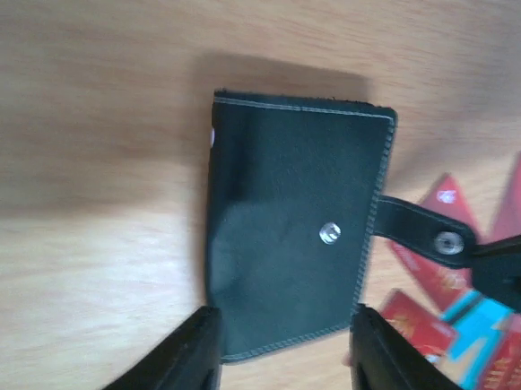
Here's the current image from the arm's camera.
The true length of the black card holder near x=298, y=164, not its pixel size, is 104 mm.
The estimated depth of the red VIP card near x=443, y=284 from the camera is 221 mm.
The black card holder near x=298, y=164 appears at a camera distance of 130 mm.
